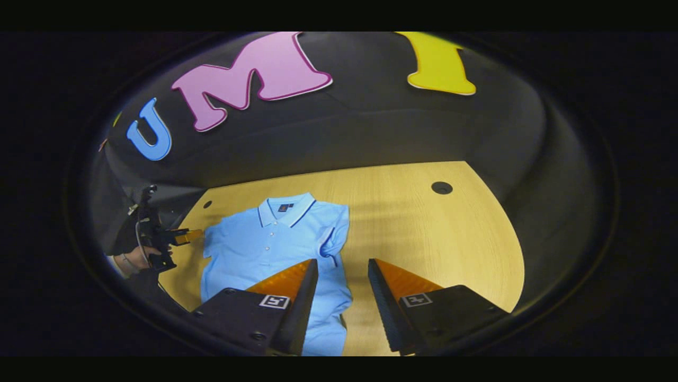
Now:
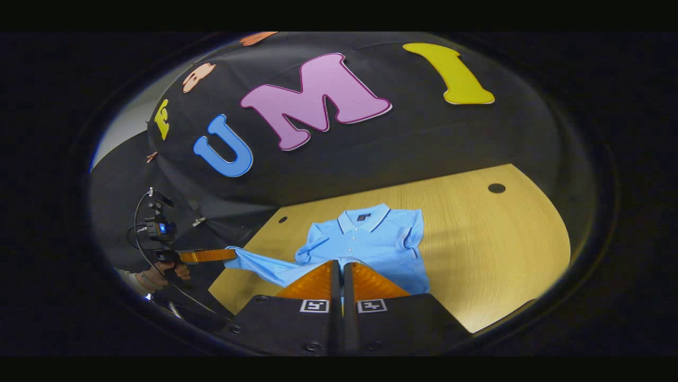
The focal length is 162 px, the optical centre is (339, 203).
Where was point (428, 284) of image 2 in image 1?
[350, 296]
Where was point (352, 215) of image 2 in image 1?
[274, 204]
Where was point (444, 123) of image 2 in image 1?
[399, 108]
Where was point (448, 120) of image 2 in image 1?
[404, 104]
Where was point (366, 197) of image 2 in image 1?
[291, 183]
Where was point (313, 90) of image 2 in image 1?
[243, 66]
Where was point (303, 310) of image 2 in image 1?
on the gripper
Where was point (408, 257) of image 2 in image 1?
[326, 265]
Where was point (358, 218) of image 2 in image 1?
[279, 209]
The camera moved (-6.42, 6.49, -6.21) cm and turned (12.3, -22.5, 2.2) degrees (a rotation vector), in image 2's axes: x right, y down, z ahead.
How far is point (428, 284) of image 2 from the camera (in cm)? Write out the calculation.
In image 1: (350, 296)
Lens distortion: too large to triangulate
Estimated depth ≈ 23.4 cm
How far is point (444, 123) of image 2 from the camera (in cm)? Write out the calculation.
In image 1: (399, 108)
Lens distortion: too large to triangulate
Estimated depth ≈ 32.0 cm
